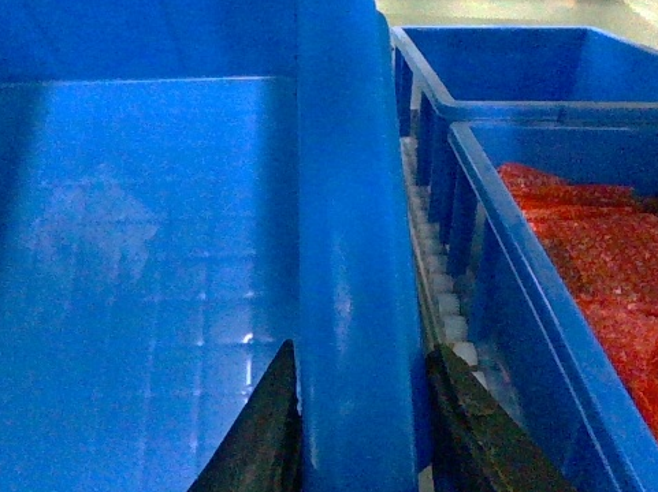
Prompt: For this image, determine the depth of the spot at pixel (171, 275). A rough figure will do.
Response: Roughly 25 cm.

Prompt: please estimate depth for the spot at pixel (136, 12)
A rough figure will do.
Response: Roughly 25 cm.

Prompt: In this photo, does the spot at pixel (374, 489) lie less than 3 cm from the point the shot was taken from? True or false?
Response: False.

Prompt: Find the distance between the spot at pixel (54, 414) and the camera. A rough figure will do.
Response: Roughly 23 cm.

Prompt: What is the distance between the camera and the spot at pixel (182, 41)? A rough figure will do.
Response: Roughly 27 cm.

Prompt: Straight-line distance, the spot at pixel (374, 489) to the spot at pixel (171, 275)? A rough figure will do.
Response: Roughly 19 cm.

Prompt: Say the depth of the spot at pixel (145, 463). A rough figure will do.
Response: Roughly 22 cm.

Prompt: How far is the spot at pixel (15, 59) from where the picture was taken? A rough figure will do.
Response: Roughly 28 cm.

